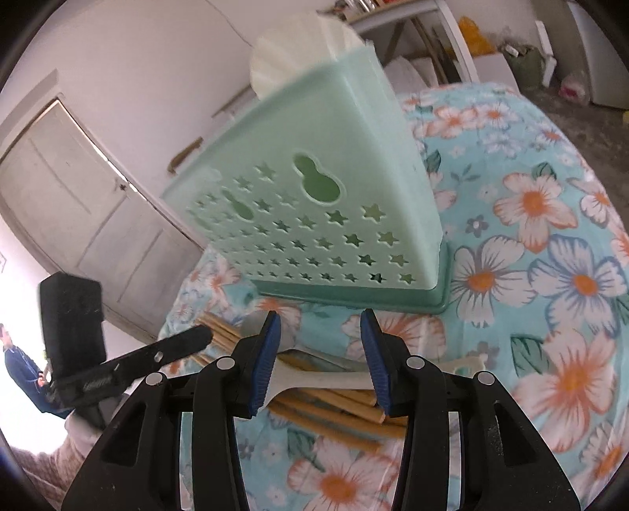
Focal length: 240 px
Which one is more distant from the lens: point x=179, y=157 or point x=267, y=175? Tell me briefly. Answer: Farther: point x=179, y=157
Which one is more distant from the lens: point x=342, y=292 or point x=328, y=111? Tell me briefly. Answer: Farther: point x=342, y=292
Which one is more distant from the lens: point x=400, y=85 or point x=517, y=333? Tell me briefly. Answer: Farther: point x=400, y=85
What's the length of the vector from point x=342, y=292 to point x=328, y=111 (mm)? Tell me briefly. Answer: About 121 millimeters apart.
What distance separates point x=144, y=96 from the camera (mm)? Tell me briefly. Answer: Estimated at 1057 millimeters.
